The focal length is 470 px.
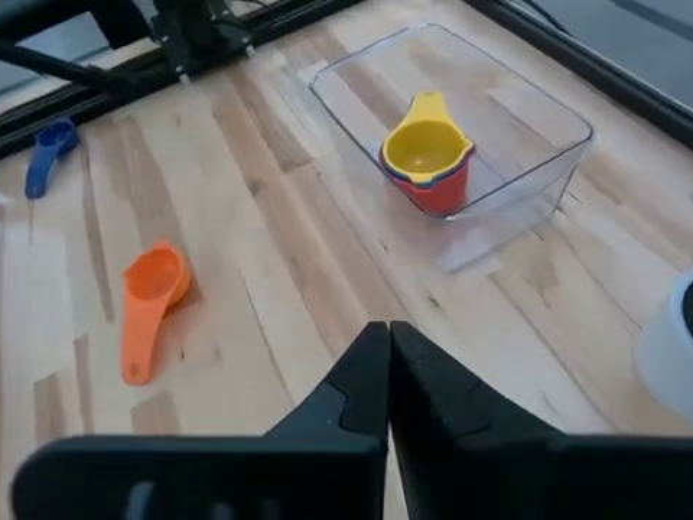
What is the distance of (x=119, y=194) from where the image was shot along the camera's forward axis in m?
0.58

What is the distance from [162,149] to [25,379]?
32.3 cm

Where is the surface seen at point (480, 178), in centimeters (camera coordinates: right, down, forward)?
(14.0, -8.6, 49.0)

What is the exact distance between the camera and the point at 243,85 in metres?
0.67

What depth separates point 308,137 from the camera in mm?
579

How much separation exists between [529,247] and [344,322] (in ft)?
0.60

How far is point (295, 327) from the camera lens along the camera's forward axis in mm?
427

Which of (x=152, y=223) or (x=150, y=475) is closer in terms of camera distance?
(x=150, y=475)

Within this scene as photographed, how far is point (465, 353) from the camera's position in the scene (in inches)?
15.09

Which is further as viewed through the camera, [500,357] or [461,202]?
[461,202]

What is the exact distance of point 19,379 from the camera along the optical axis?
448 mm

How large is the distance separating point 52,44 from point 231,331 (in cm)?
84.7

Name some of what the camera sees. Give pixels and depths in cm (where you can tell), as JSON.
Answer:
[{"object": "yellow cup", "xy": [425, 145], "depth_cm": 46.2}, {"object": "clear basket", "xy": [533, 100]}, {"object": "red cup", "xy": [443, 188], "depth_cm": 43.1}]

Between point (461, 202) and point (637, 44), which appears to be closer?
point (461, 202)

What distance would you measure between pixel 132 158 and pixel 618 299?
591mm

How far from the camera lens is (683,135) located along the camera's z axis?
46.3 cm

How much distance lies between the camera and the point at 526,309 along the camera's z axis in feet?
1.30

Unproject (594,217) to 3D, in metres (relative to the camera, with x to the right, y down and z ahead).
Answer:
(0.232, -0.040, 0.436)
